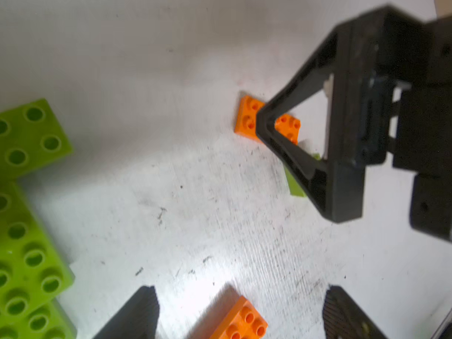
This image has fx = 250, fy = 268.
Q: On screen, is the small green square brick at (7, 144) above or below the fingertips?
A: above
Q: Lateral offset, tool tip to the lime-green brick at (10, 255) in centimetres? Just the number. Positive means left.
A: 11.9
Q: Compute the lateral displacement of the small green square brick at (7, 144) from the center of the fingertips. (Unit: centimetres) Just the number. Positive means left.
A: 12.0
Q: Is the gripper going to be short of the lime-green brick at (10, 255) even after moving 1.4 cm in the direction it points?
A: yes
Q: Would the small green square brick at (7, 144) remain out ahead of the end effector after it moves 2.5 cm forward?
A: yes
